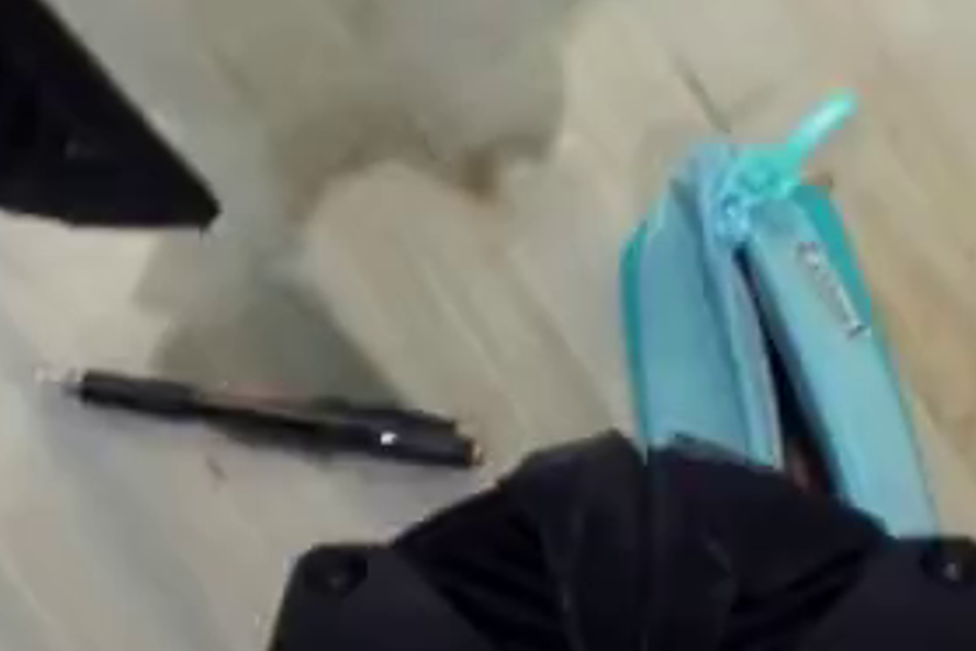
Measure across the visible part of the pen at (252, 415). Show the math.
Real span ≈ 13.2 cm
Edge pixels: (69, 392), (479, 445)
Span in pixels = √((479 − 69)² + (445 − 392)²) = 413 px
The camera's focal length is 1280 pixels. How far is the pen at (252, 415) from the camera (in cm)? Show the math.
Distance = focal length × real span ÷ span in pixels = 1280 × 13.2 ÷ 413 = 40.9 cm
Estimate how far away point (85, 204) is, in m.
0.215
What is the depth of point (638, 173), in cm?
44.8
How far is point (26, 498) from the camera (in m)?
0.413
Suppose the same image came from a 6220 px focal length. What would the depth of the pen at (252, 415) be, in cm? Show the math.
Distance = focal length × real span ÷ span in pixels = 6220 × 13.2 ÷ 413 = 198.8 cm
